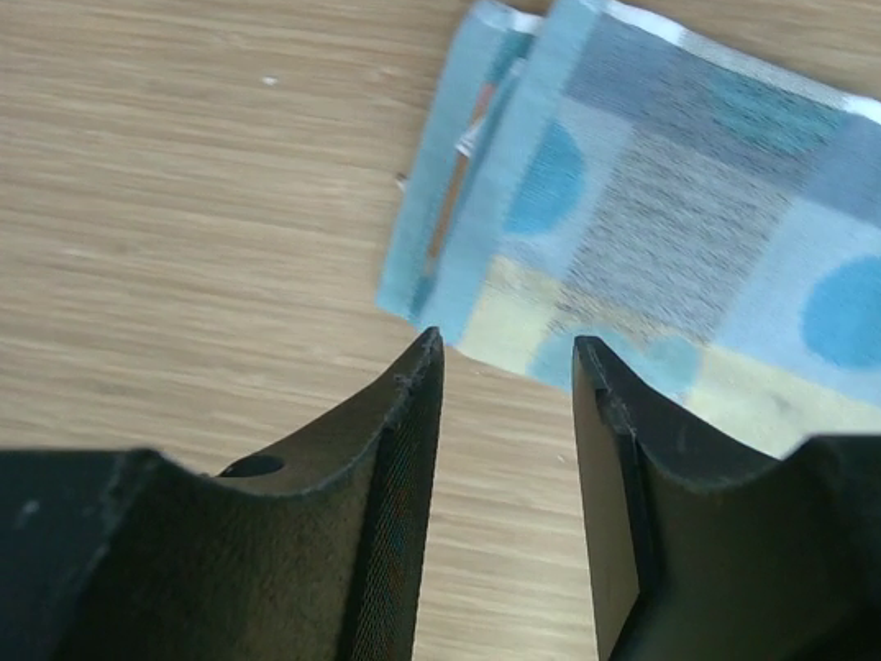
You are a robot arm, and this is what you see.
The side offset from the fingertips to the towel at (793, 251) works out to 9.8 centimetres right.
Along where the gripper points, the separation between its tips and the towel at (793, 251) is 6.8 centimetres.
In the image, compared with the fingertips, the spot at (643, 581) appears lower.
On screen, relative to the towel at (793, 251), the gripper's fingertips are lower.
